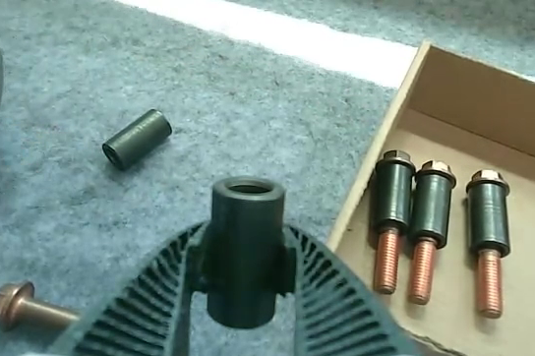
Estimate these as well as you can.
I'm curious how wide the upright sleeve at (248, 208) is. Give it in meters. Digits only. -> 0.023
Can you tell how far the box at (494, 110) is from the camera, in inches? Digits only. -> 10.0
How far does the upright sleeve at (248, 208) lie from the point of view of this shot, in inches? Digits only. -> 4.3
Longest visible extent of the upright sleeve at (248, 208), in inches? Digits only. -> 1.6
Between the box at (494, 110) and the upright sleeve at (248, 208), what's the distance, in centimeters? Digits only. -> 20.2
